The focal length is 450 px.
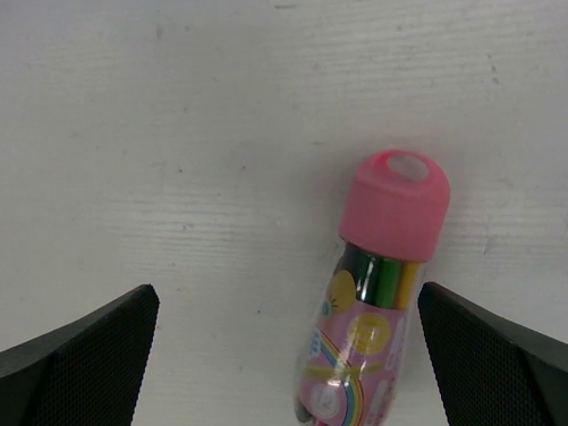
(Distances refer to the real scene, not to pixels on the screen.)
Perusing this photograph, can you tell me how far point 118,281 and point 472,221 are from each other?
7.55 inches

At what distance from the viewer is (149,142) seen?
23.2 centimetres

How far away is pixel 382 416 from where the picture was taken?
19.7 cm

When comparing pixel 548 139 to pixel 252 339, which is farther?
pixel 252 339

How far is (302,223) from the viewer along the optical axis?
225 millimetres

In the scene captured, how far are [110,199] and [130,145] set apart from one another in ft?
0.108

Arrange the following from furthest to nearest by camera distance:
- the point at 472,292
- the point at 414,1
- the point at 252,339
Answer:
the point at 252,339 → the point at 472,292 → the point at 414,1

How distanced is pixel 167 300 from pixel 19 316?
0.334 ft

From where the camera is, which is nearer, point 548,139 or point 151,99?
point 548,139

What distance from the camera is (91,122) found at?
0.776 ft

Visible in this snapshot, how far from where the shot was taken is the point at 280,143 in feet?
0.718

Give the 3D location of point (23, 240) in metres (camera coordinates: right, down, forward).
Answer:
(-0.153, 0.016, 0.261)

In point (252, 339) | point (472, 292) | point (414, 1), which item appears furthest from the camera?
point (252, 339)

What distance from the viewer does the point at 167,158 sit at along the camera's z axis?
23.2cm

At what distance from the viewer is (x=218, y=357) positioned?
251 mm

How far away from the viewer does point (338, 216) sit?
0.724 ft

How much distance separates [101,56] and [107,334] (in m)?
0.169

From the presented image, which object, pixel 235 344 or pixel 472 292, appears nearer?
pixel 472 292

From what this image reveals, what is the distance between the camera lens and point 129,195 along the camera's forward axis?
241mm

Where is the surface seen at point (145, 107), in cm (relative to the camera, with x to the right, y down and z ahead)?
(-7.0, -5.4, 22.9)

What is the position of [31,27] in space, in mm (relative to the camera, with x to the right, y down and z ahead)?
(-129, -95, 232)

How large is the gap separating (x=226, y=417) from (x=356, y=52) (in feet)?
0.696

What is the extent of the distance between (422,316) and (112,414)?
0.318 ft
